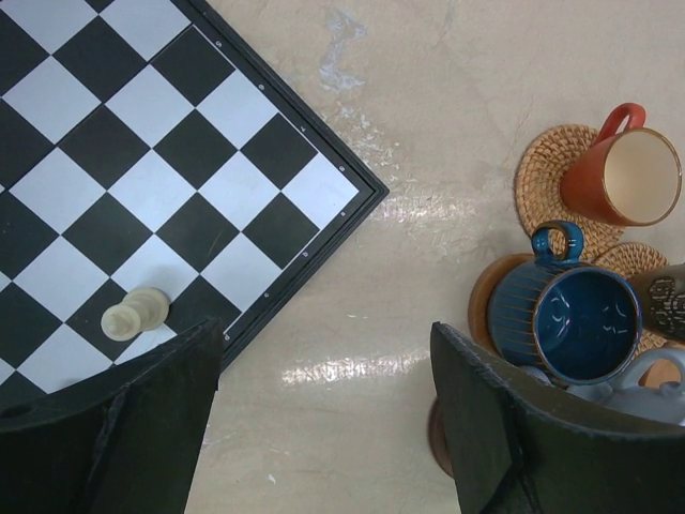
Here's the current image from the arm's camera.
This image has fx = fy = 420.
How far away is the dark blue cup at (578,319) from the hand's fingertips? Roughly is fine. Use a full sentence.
Answer: The gap from the gripper tips to the dark blue cup at (578,319) is around 9 inches.
Along the approach direction, how far must the gripper still advance to reach the tan coaster at (481,311)? Roughly is fine. Use a full sentence.
Answer: Projected onto the approach axis, the distance from the fingertips to the tan coaster at (481,311) comes to 4 inches.
Along the tool's pointing axis, how far past the tip is the woven coaster at (543,185)? Roughly is fine. Use a full sentence.
Answer: The woven coaster at (543,185) lies ahead of the gripper tips, along the gripper axis, by 7 inches.
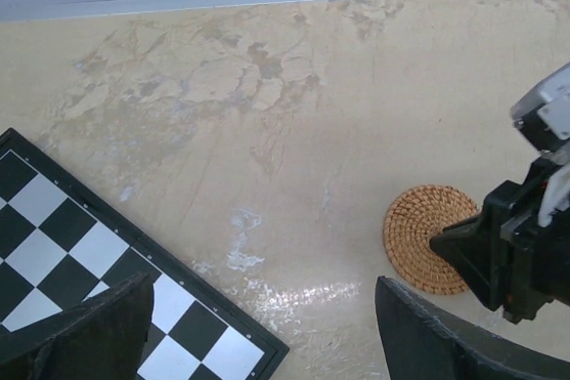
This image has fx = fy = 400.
How far away is the chessboard at (44,247) from the hand's fingertips? Roughly is fine. Use a full sentence.
Answer: The gap from the gripper tips to the chessboard at (44,247) is around 10 inches.
